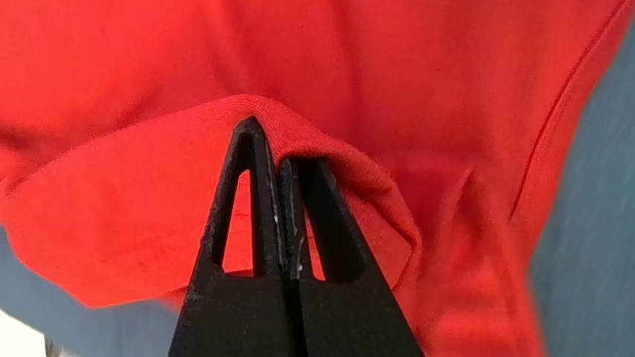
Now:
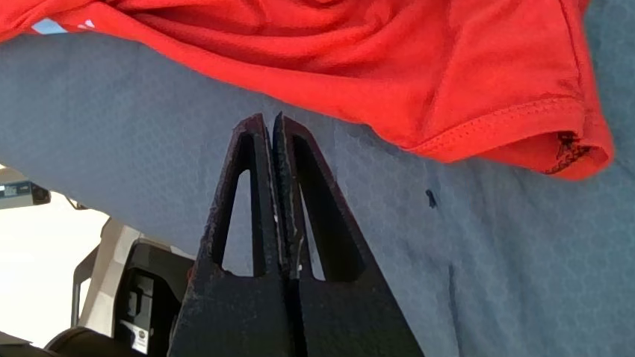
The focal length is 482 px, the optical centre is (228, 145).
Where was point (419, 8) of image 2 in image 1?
hidden
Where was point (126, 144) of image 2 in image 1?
[35, 290]
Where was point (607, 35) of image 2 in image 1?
[562, 277]
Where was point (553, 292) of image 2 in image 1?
out of view
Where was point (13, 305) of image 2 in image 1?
out of view
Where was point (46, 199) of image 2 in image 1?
hidden
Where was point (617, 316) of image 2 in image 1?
out of view
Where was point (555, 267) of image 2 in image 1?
out of view
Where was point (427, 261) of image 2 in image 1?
out of view
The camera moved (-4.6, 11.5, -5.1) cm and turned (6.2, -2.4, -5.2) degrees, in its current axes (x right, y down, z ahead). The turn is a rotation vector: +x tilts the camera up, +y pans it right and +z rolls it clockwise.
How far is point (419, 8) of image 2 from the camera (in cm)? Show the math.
Same point in image 1: hidden, so can't triangulate
Depth by eye ≈ 21.8 cm
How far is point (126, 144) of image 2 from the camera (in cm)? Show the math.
Same point in image 1: (35, 290)
Lens distortion: small
Without the rotation = (35, 290) rotated by (-6.2, 2.4, 5.2) degrees = (36, 328)
Parallax in y = 328 - 144 = 184 px
Pixels from centre = 328 - 145 = 183 px
Depth = (focal length × move down - pixels from centre × move ahead) / parallax = (482 × 11.5 - 183 × (-5.1)) / 184 = (5543 - (-933.3)) / 184 = 6476.3 / 184 = 35.2 cm
